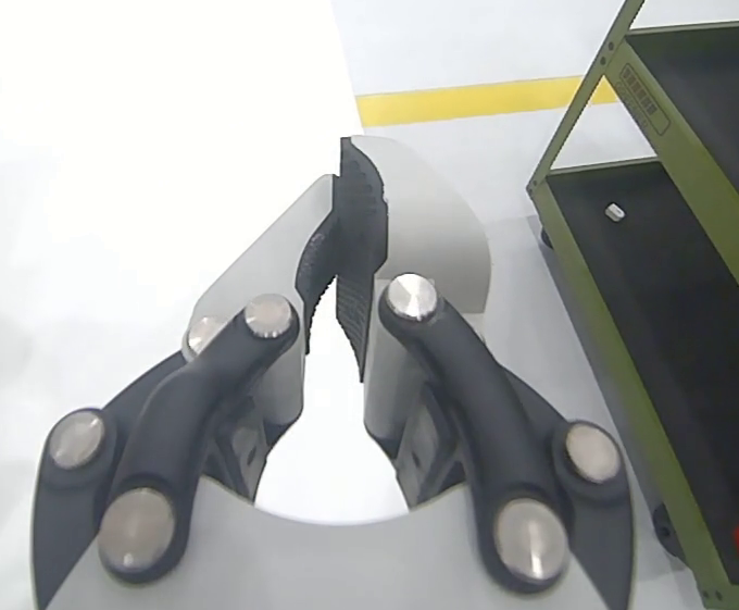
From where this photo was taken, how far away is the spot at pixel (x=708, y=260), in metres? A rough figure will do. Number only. 0.90
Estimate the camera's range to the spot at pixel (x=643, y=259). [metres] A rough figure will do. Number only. 0.89
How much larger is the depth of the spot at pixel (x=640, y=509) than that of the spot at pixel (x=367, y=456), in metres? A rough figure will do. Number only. 0.59
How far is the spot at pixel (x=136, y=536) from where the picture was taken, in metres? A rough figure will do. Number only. 0.06
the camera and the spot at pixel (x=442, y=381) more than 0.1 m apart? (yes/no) No.
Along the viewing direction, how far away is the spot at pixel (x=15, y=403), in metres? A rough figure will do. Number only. 0.29
